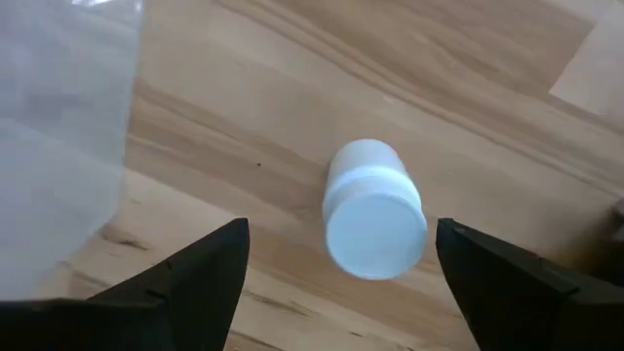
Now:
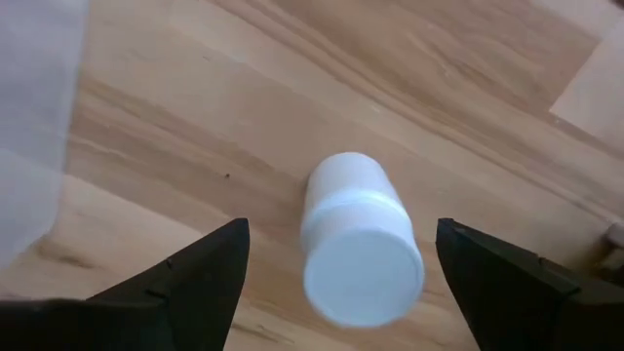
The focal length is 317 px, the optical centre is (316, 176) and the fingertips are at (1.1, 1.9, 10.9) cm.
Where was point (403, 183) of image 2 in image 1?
[413, 164]
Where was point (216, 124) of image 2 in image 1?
[248, 120]
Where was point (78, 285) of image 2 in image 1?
[133, 265]
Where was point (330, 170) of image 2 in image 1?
[347, 153]
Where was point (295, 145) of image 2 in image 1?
[317, 135]
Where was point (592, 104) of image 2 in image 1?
[591, 85]
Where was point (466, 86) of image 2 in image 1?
[468, 74]
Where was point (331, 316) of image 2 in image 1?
[352, 271]
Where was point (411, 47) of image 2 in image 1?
[416, 42]
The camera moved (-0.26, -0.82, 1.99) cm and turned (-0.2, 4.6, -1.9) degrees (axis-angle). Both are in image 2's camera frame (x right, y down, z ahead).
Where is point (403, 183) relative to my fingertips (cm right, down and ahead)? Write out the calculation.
Match in image 1: (413, 164)
Lens distortion: small, but the shift is too small to rely on once the turn is undone
Depth ≈ 15.2 cm
Right of the camera = (x − centre x) × depth / focal length = (403 − 316) × 15.2 / 317 = 4.2 cm
Down from the camera = (y − centre y) × depth / focal length = (183 − 176) × 15.2 / 317 = 0.3 cm
Offset = (right, down, depth) − fingertips = (4.2, 0.3, 15.2) − (1.1, 1.9, 10.9) = (3.1, -1.6, 4.3) cm
Between the fingers? no
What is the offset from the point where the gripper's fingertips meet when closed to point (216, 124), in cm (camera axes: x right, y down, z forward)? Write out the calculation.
Match in image 1: (248, 120)
Lens distortion: small
Without the rotation = (248, 120) rotated by (0.2, -4.6, 1.9) degrees = (223, 115)
Disparity in y = 115 − 124 = -9 px, too small to triangulate
Depth ≈ 14.6 cm
Right of the camera = (x − centre x) × depth / focal length = (216 − 316) × 14.6 / 317 = -4.6 cm
Down from the camera = (y − centre y) × depth / focal length = (124 − 176) × 14.6 / 317 = -2.4 cm
Offset = (right, down, depth) − fingertips = (-4.6, -2.4, 14.6) − (1.1, 1.9, 10.9) = (-5.7, -4.3, 3.7) cm
Between the fingers? no
